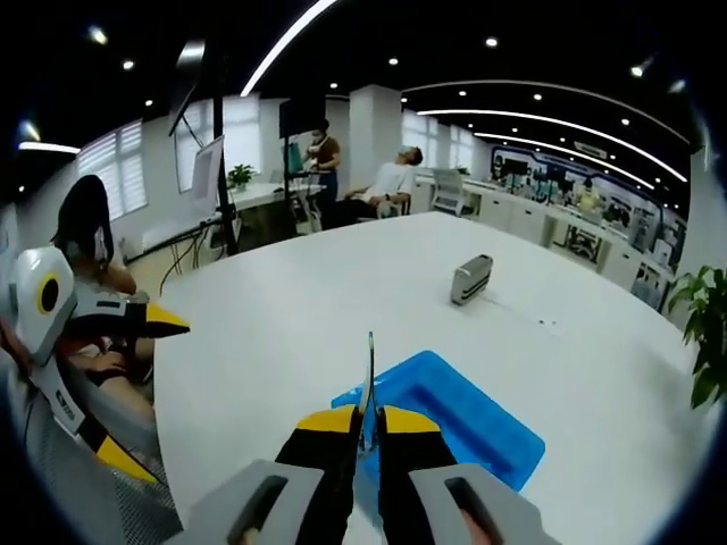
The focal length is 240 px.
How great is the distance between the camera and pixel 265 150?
3473 mm

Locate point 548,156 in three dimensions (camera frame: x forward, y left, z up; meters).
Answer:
(4.103, -4.638, 3.407)

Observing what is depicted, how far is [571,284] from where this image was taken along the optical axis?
493 millimetres

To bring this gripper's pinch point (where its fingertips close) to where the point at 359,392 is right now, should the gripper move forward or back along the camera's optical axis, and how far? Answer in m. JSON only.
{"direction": "forward", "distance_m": 0.076}

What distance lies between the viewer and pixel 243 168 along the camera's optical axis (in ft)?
8.057

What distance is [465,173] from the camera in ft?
15.119

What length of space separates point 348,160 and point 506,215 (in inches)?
123.26

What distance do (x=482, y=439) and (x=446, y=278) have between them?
36.2 cm

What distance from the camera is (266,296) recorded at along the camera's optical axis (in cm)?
42.8

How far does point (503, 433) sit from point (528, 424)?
0.073m

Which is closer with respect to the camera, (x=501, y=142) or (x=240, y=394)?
(x=240, y=394)

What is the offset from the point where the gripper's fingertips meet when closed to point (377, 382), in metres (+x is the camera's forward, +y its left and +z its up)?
(0.088, -0.006, -0.025)

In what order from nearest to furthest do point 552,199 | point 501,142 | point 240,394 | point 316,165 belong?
point 240,394, point 316,165, point 552,199, point 501,142

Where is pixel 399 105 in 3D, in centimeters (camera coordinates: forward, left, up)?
(311.7, -54.5, 307.6)

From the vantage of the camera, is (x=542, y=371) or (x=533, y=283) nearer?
(x=542, y=371)

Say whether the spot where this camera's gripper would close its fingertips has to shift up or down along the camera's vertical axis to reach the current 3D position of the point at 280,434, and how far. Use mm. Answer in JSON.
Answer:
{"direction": "down", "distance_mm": 89}

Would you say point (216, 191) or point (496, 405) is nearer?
point (496, 405)

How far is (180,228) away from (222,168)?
0.843 feet

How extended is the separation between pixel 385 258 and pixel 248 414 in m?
0.463

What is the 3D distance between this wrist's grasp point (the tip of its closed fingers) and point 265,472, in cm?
8.6

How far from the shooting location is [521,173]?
12.036ft

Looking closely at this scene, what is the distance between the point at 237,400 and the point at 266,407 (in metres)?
0.039

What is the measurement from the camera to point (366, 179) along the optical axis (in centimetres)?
361.3

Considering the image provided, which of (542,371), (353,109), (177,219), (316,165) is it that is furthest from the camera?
(353,109)

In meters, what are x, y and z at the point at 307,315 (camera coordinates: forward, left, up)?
(0.386, 0.098, -0.043)

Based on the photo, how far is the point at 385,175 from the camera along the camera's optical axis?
6.788 feet

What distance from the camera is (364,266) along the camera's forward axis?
0.545 metres
